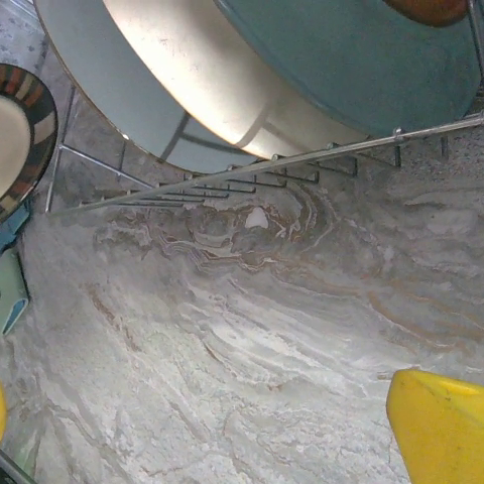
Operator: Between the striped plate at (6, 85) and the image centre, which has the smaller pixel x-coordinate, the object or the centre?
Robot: the object
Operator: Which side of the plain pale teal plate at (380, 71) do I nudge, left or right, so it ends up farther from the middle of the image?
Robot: left
